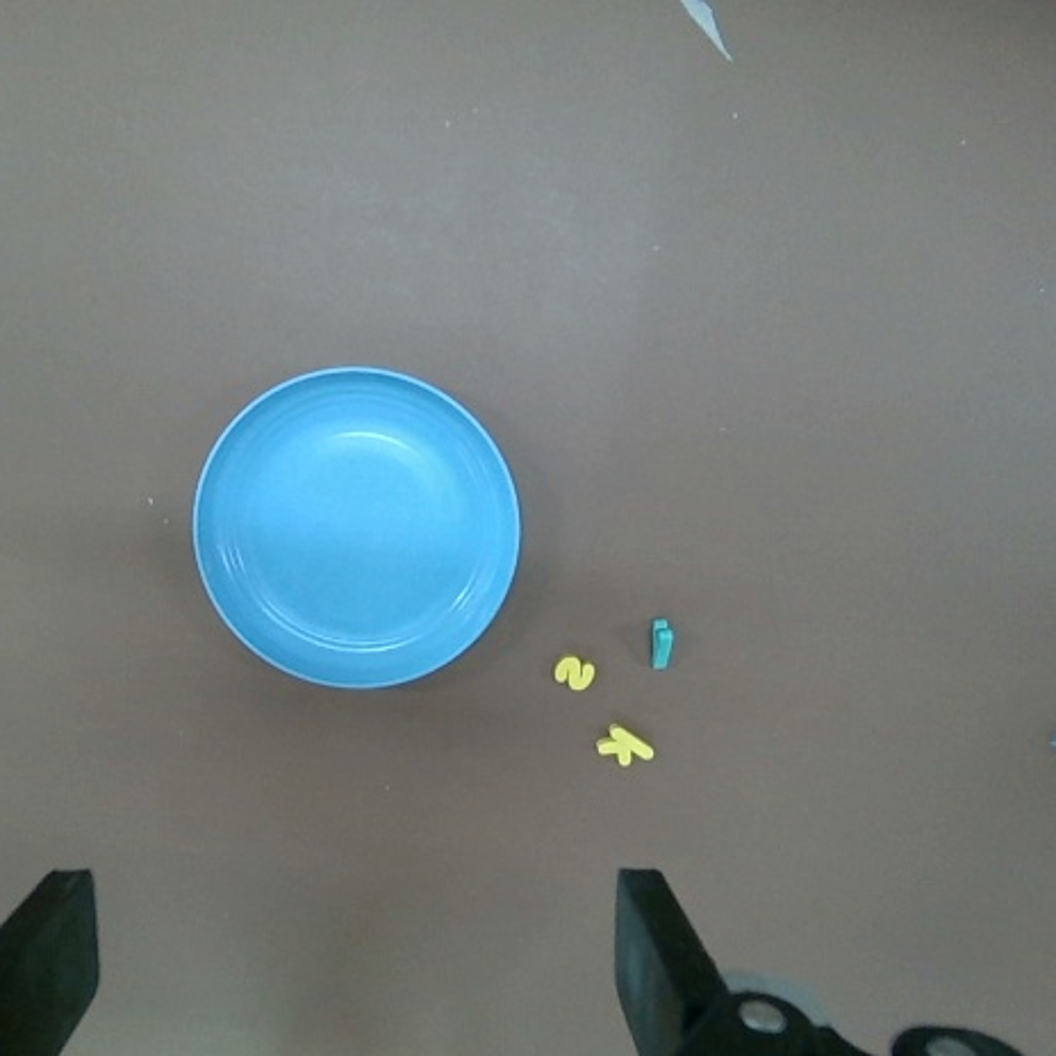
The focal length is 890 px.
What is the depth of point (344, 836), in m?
0.606
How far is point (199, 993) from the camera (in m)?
0.632
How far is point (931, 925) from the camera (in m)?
0.616
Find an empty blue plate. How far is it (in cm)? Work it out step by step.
Position in the image: (353, 526)
Edge pixels: (192, 529), (520, 529)
Size in pixels = 520 − 192 = 328 px
Physical size ≈ 19.9 cm
Depth = focal length × physical size ÷ size in pixels = 890 × 19.9 ÷ 328 = 54.0 cm
